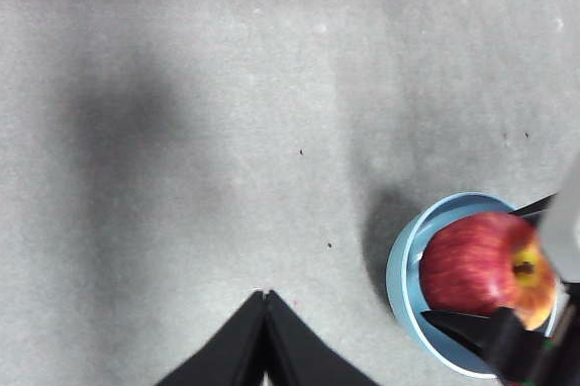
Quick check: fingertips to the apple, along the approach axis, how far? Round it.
approx. 6 inches
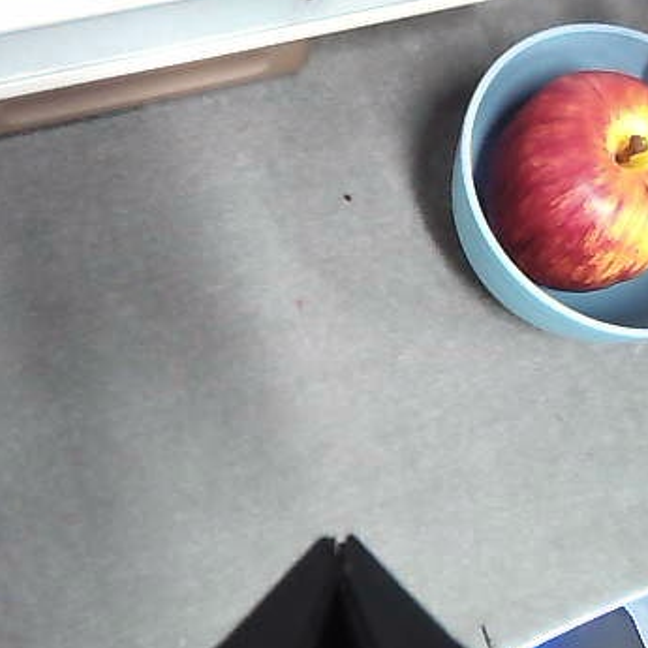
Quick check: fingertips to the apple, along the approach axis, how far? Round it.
approx. 8 inches
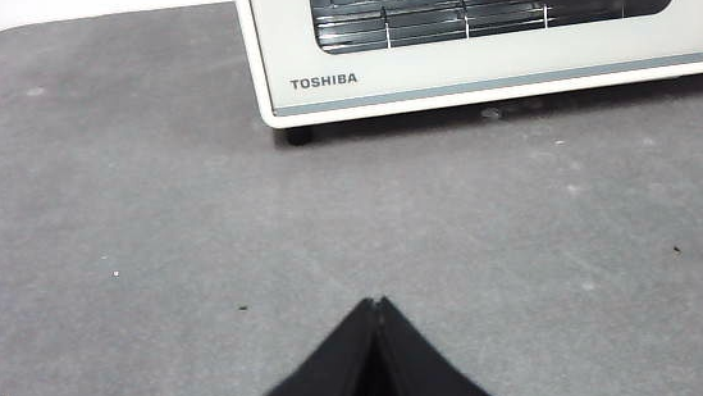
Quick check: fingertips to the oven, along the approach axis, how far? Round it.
approx. 10 inches
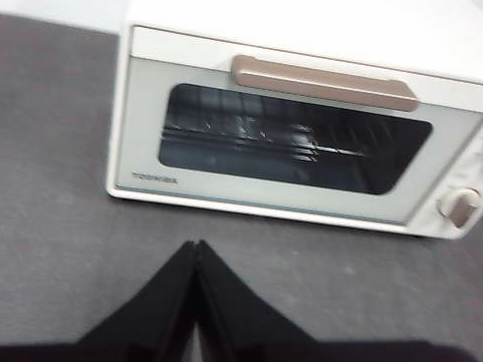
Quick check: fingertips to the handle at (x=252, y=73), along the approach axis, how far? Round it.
approx. 8 inches
